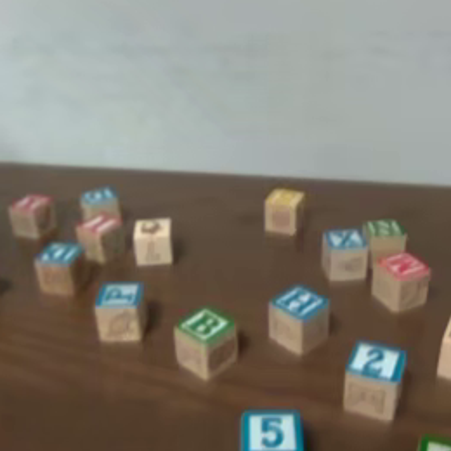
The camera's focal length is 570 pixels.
[request] Is the blue-lettered block located at column 300, row 307's width under 20 millimetres?
[reply] no
[request] Width across the cube located at column 375, row 368, please. Give it in mm.
[reply] 30 millimetres
[request] Depth of the blue-lettered block located at column 300, row 307 from the viewer in mm?
[reply] 369 millimetres
[request] The blue-lettered block located at column 300, row 307 to the cube located at column 375, row 368, how far in mm?
[reply] 68 millimetres
